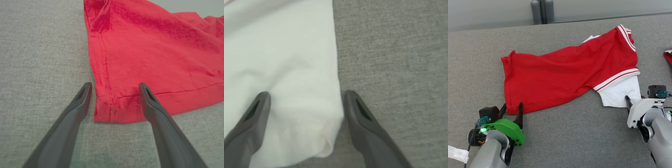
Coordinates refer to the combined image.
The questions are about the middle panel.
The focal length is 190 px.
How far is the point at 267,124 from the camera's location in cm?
9.0

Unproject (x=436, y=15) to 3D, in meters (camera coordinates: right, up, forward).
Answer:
(0.059, 0.041, 0.121)

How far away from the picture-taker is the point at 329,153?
0.292 ft

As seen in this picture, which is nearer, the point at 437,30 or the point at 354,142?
the point at 354,142

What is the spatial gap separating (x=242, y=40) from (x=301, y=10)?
4.1cm

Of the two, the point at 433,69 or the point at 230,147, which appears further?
the point at 433,69

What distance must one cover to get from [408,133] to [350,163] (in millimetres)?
31

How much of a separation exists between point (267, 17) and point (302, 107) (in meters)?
0.06

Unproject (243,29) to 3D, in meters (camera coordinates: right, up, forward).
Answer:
(-0.055, 0.033, 0.102)

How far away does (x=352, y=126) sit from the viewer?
0.296 ft

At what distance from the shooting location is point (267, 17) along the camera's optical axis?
108 mm

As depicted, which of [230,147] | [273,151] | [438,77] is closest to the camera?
[230,147]

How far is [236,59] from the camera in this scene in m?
0.10

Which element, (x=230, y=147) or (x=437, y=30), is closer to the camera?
(x=230, y=147)

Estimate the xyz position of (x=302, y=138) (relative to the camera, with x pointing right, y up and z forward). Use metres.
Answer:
(-0.016, -0.026, 0.089)

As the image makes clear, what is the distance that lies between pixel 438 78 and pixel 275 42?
90 millimetres

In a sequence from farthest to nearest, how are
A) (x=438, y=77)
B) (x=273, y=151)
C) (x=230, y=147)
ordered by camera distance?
1. (x=438, y=77)
2. (x=273, y=151)
3. (x=230, y=147)

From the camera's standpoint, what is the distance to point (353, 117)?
0.293 ft

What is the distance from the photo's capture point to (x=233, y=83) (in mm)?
93

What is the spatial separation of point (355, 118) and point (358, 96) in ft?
0.04

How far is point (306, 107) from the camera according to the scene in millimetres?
95

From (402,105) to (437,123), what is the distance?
0.057ft

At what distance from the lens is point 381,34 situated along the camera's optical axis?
11.3 centimetres
